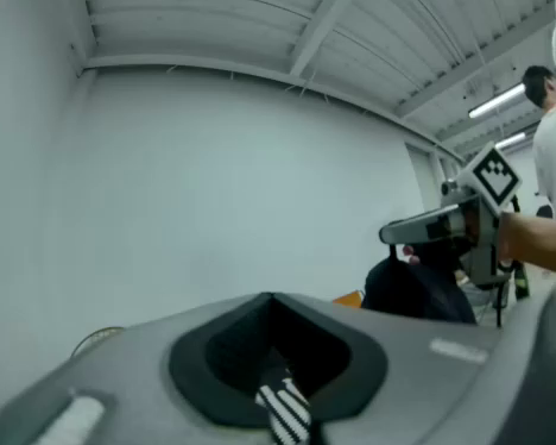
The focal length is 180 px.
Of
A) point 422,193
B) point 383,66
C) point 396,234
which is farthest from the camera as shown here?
point 422,193

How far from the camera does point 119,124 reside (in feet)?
3.362

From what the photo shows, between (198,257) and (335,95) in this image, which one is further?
(335,95)

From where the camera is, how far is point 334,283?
165.3 centimetres

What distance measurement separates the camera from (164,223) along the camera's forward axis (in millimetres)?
1117

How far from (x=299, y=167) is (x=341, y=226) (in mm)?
737

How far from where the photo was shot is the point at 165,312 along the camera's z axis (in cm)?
102.3

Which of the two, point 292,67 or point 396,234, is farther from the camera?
point 292,67

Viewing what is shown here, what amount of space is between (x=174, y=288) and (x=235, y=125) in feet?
4.794

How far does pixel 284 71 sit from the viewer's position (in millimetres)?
1612

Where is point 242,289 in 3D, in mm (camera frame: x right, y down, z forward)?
(-253, 501, 1278)

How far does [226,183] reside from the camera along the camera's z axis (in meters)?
1.363

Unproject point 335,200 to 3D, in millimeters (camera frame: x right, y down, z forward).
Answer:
(605, -225, 1839)

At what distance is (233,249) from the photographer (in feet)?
4.275

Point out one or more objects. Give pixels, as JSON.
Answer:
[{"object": "black fabric backpack", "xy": [417, 290]}]

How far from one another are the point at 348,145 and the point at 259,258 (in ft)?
5.942

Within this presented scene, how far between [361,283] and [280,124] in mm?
1890

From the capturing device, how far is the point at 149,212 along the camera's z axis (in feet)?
3.531
